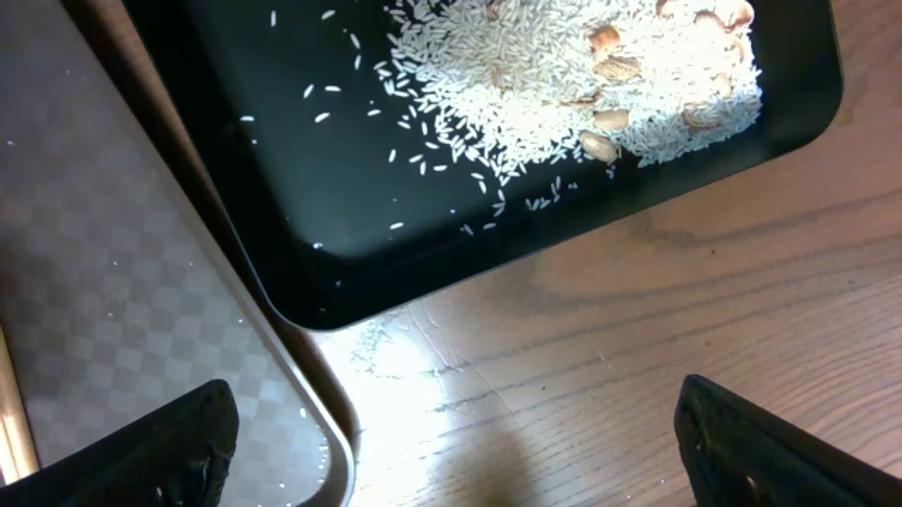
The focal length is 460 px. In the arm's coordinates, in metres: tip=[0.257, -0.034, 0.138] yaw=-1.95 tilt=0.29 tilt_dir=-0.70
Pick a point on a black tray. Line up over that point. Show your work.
Black tray: at (312, 188)
Where the gripper would land: (424, 289)
Offset right in the image ≈ -0.054 m
Offset up in the image ≈ 0.046 m
Image right, in the arm's axes = (cos(yaw), sin(yaw)) = (cos(-1.95), sin(-1.95)) = (-0.370, -0.929)
Image up, in the arm's axes = (-sin(yaw), cos(yaw)) = (0.929, -0.370)
Move = offset right × image right + offset up × image up = -0.054 × (-0.370, -0.929) + 0.046 × (0.929, -0.370) = (0.063, 0.033) m
New position = tip + move = (0.257, -0.034) + (0.063, 0.033) = (0.320, -0.001) m
Distance to move = √(0.063² + 0.033²) = 0.071 m
Lined up already (within 0.02 m)? 0.071 ≥ 0.02, so no
